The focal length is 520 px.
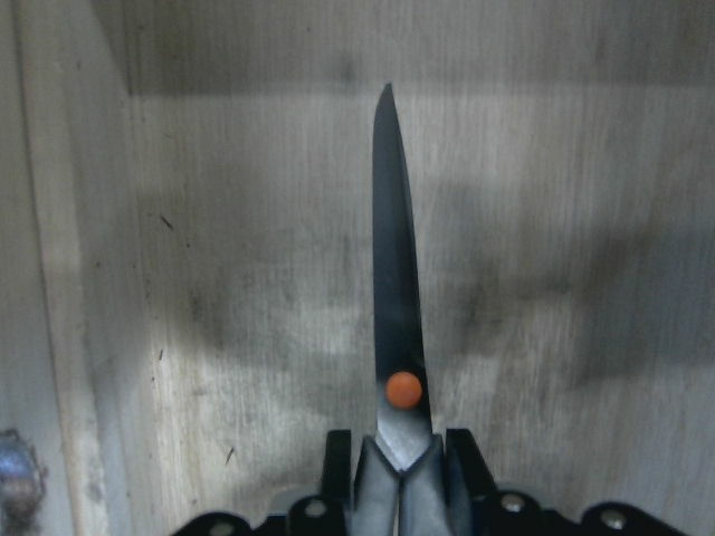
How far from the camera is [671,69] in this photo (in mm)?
154

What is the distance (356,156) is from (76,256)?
0.082 m

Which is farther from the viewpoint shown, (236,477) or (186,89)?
(236,477)

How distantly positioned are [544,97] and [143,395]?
0.156m

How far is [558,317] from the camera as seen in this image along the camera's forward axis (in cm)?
16.9

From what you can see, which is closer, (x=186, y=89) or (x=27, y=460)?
(x=27, y=460)

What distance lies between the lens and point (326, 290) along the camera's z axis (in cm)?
16.7

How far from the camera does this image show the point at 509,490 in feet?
0.380

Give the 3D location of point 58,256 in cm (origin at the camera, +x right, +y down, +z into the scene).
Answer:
(-7.6, -0.3, 13.0)

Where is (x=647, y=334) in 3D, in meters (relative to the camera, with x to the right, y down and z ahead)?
(0.095, 0.021, 0.171)

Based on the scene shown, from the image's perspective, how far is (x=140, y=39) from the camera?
15.2 centimetres

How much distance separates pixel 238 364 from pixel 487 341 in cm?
8.3

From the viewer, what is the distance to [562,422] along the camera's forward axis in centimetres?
17.7

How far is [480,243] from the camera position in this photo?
0.539 ft

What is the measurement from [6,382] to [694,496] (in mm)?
217

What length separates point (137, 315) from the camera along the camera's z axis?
0.163m

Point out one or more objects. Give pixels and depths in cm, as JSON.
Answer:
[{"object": "plywood floor", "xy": [225, 280], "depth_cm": 16.7}, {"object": "blade", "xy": [397, 280], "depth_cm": 13.8}]

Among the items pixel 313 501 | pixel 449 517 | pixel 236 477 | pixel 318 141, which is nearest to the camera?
pixel 313 501
